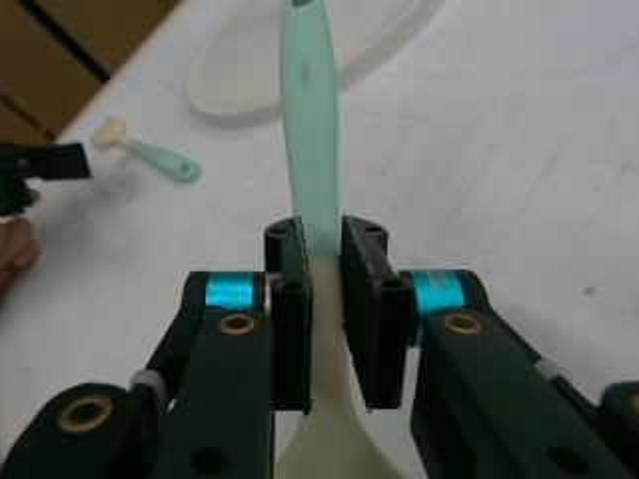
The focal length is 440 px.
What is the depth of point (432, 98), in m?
0.19
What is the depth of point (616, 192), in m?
0.13
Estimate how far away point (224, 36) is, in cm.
34.3
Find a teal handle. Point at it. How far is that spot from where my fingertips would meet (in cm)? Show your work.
Where the fingertips would meet: pixel (312, 263), depth ≈ 11.2 cm
Teal handle: pixel (308, 64), depth ≈ 12.4 cm
Forward = object depth - fingertip depth = 12.4 - 11.2 = 1.2 cm
Right of the fingertips ≈ 0.0 cm
Down from the fingertips ≈ -5.6 cm
Straight-line distance = √(forward² + right² + down²) = √(1.2² + 0.0² + (-5.6)²) = 5.7 cm
